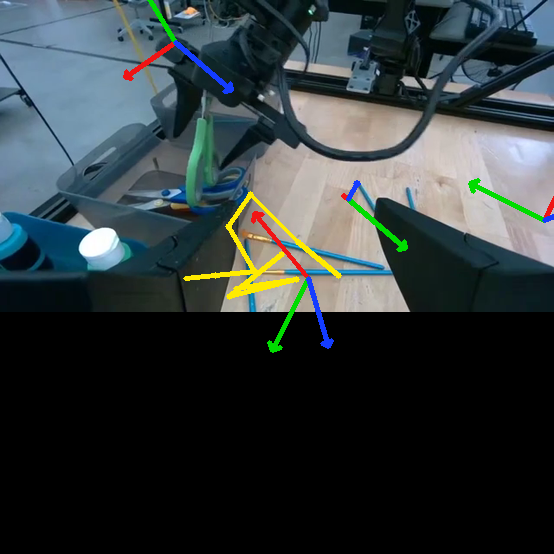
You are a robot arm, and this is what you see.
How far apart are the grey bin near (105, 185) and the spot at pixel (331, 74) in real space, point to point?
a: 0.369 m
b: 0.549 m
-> b
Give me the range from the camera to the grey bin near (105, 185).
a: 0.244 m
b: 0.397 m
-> b
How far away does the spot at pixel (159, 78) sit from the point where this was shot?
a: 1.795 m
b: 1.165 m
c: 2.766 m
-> c
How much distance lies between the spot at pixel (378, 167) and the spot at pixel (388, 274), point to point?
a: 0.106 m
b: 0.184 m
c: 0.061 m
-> b
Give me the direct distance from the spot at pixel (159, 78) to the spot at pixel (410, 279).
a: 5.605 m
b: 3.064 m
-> b
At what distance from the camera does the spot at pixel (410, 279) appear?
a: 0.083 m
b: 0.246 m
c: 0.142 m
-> a
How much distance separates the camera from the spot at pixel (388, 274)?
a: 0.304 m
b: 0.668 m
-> a
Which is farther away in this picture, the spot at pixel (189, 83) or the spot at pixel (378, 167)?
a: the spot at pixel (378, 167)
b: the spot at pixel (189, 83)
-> a
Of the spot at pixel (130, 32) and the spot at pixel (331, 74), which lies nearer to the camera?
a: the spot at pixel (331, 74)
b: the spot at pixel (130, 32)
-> a
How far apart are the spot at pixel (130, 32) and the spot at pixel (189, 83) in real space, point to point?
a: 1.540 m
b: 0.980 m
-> b
